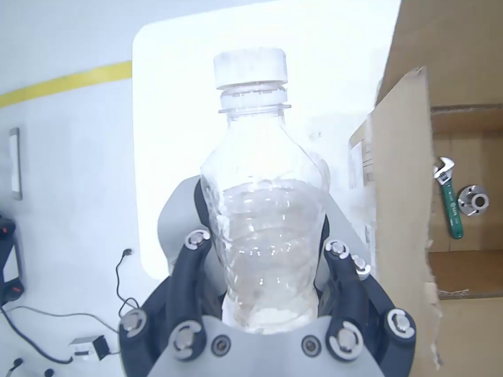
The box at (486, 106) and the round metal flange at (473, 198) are 22.0 centimeters apart.
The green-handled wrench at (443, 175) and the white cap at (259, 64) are 44.5 centimeters apart.
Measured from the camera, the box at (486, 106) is 22.7 centimeters away.
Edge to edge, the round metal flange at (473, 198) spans 5.1 centimeters.
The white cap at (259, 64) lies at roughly 8.4 centimeters from the camera.
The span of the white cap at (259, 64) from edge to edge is 1.3 centimeters.
